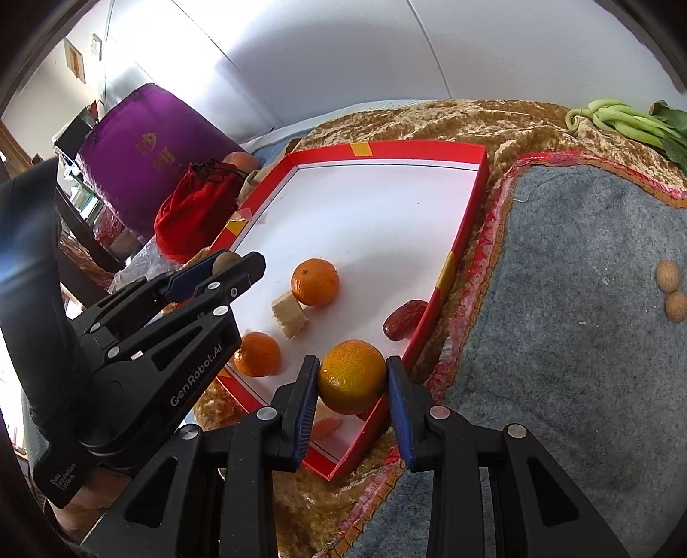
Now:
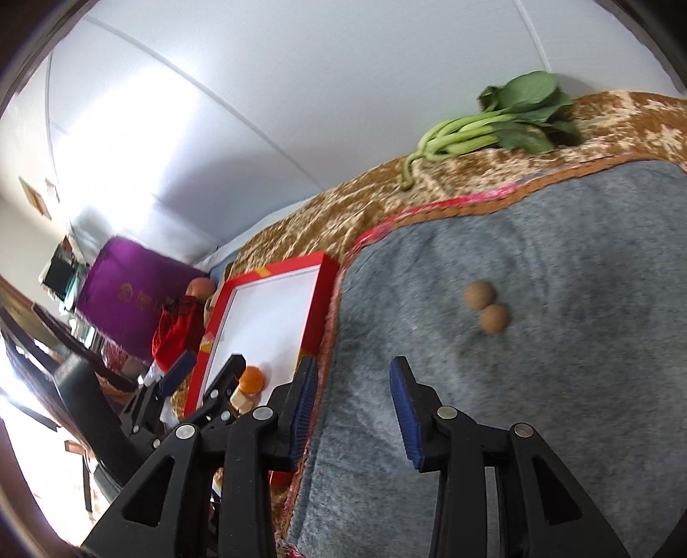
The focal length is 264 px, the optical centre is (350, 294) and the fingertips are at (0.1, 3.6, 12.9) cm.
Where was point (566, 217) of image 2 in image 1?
out of view
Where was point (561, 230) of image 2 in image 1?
out of view
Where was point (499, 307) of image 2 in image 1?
[684, 296]
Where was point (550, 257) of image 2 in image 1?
out of view
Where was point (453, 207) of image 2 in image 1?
[638, 178]
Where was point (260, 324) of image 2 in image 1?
[332, 213]
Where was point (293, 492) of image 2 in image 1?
[373, 495]
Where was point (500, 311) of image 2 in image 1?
[685, 301]
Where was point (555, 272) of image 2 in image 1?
out of view
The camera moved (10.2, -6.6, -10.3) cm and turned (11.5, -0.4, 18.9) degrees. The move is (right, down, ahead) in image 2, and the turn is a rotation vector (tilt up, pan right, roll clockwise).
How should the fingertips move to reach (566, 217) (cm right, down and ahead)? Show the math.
Match in image 1: out of view, so can't triangulate
Estimated depth ≈ 14.0 cm
Right of the camera ≈ 15.9 cm
Down from the camera ≈ -5.7 cm
From the fingertips = (right, down, depth) - fingertips = (15.9, -5.7, 14.0) - (0.1, 3.6, 12.9) = (15.8, -9.3, 1.1) cm
Between the fingers? no
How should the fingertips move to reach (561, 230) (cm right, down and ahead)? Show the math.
Match in image 1: out of view, so can't triangulate
Estimated depth ≈ 14.2 cm
Right of the camera ≈ 15.3 cm
Down from the camera ≈ -4.7 cm
From the fingertips = (right, down, depth) - fingertips = (15.3, -4.7, 14.2) - (0.1, 3.6, 12.9) = (15.2, -8.3, 1.3) cm
Between the fingers? no
